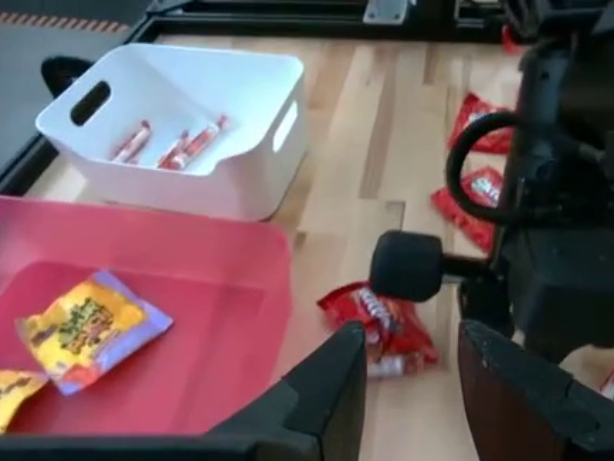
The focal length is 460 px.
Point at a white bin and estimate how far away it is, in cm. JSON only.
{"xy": [176, 87], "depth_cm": 46.0}
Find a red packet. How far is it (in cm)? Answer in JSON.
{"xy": [482, 182], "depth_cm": 40.9}
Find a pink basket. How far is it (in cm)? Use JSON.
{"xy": [13, 248], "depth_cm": 36.7}
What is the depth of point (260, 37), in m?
0.596
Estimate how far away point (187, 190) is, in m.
0.369
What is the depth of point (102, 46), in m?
2.407
